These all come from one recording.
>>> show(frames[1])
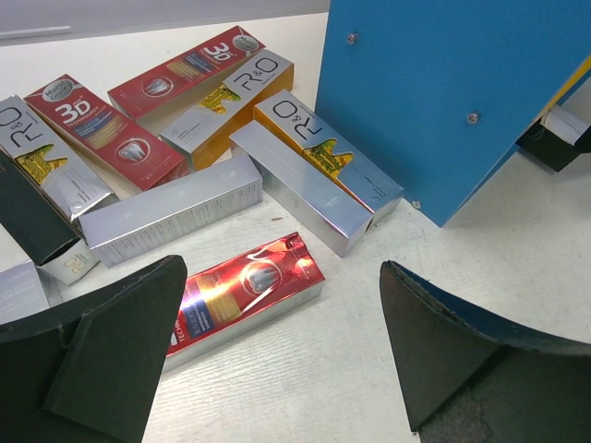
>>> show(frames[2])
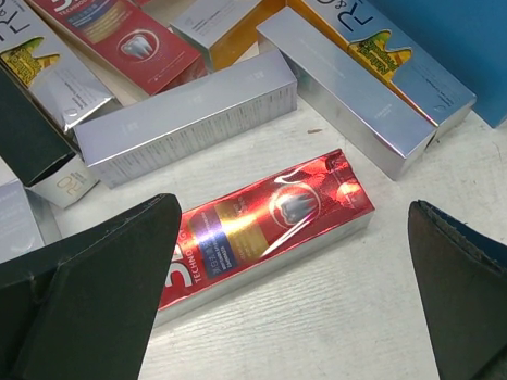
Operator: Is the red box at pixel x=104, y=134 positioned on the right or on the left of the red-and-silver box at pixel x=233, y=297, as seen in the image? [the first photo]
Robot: left
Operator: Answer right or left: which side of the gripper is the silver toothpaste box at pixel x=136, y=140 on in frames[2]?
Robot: left
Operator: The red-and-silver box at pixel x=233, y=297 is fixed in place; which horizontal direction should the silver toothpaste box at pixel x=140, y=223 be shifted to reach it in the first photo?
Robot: right
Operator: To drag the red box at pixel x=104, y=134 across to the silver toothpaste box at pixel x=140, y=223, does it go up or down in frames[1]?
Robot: down
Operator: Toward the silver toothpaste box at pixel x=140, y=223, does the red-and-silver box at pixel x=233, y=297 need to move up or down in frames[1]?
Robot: up
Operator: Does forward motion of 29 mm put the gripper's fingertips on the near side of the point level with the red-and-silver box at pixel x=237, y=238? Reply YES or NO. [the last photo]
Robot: YES
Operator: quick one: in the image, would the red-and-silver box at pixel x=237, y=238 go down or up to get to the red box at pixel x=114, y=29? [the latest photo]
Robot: up
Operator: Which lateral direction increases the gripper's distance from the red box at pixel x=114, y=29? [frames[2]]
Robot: right
